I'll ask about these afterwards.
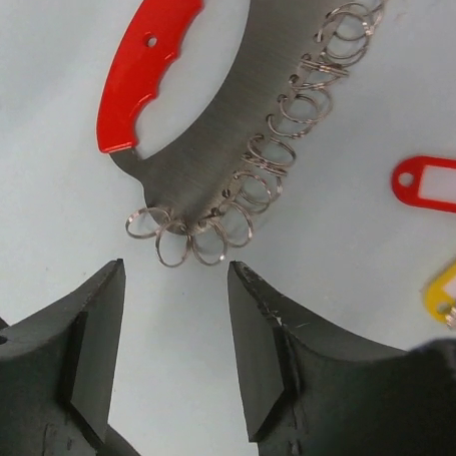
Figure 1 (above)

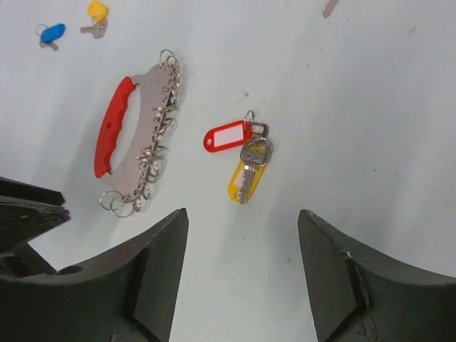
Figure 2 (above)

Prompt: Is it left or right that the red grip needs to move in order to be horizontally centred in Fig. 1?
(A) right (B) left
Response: A

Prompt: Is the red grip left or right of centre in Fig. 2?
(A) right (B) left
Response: B

